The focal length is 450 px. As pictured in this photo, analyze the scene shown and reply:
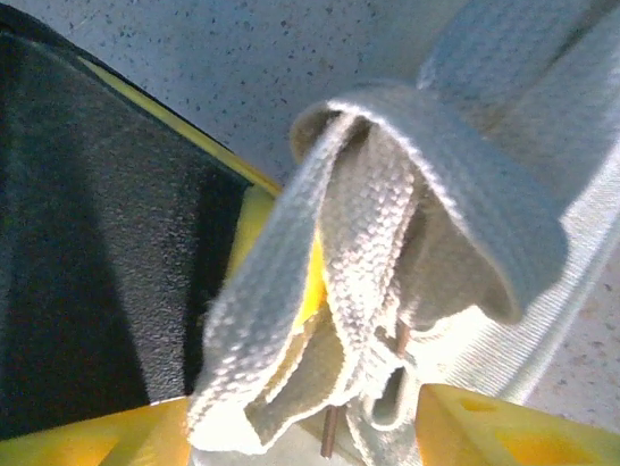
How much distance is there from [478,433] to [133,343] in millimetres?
55

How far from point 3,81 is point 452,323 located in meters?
0.101

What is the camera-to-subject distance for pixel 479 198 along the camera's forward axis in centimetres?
7.7

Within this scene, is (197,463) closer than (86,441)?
No

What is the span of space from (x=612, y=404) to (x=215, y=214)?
5.93 inches

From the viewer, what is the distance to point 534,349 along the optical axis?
0.117 meters

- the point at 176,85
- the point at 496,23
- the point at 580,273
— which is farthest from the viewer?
the point at 176,85

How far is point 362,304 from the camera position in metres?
0.092

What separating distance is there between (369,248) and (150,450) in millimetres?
51

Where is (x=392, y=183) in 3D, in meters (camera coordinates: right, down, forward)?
(0.015, -0.009, 0.082)

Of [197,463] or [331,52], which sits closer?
[197,463]

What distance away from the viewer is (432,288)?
0.095 meters

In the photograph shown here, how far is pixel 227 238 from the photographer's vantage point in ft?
0.217

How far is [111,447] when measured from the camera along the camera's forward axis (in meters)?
0.068

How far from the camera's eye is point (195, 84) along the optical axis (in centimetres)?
19.9

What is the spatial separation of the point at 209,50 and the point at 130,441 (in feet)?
0.574

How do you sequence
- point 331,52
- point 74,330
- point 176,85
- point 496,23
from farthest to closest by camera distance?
point 176,85, point 331,52, point 496,23, point 74,330

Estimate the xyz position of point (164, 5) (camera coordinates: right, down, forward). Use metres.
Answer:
(-0.068, -0.107, 0.207)

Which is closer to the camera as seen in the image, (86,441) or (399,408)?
(86,441)

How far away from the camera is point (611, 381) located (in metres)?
0.146

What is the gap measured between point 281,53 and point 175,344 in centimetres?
15.2

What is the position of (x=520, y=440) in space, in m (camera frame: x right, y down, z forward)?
(0.034, 0.033, 0.071)

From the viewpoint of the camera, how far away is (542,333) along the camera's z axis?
11.6 cm
